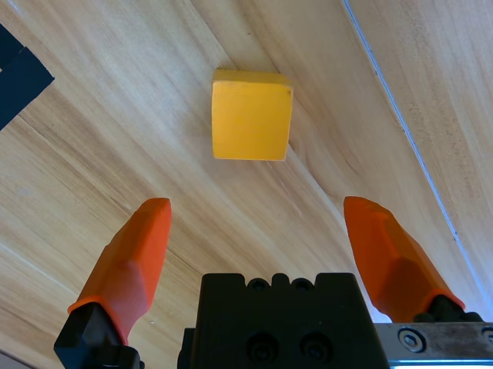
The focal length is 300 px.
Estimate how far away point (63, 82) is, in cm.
17.2
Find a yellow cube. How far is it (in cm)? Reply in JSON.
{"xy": [252, 114], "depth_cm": 14.5}
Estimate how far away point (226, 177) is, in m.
0.206
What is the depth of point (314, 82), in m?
0.178
